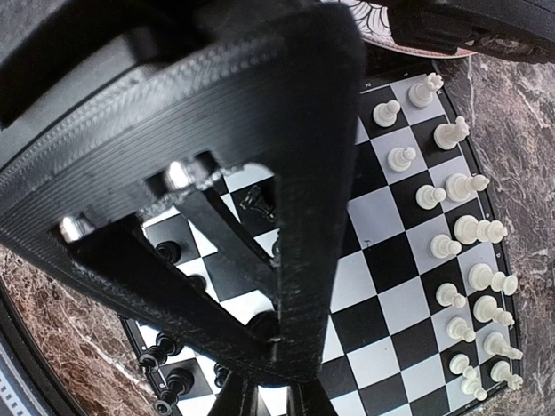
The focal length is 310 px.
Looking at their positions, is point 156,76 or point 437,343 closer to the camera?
point 156,76

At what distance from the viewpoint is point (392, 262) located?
18.4 cm

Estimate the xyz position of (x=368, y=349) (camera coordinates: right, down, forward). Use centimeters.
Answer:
(6.1, 9.4, 18.3)

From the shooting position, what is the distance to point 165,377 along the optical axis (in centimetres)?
18.5

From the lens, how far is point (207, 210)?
9.8 centimetres

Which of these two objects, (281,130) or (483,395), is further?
(483,395)

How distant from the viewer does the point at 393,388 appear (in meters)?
0.181

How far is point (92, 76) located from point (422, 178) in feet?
0.644

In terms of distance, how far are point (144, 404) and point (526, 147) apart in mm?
394

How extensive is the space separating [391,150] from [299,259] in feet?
0.520

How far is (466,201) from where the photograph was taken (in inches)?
7.27

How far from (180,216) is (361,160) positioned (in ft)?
0.398

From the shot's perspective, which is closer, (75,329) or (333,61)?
(333,61)

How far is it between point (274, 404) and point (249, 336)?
0.019 metres

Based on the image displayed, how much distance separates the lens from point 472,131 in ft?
0.668

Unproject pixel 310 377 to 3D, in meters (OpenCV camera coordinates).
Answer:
(0.009, 0.046, 0.074)

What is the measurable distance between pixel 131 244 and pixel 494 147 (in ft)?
0.854

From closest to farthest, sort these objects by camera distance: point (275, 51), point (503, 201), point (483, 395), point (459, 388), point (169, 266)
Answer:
point (275, 51) < point (169, 266) < point (483, 395) < point (459, 388) < point (503, 201)

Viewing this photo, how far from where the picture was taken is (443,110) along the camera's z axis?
0.616 feet

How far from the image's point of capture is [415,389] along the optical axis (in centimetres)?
18.0

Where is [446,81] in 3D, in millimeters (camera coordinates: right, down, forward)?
(137, -102, 206)

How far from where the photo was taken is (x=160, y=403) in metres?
0.148

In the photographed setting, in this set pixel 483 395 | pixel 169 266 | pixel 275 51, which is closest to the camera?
pixel 275 51
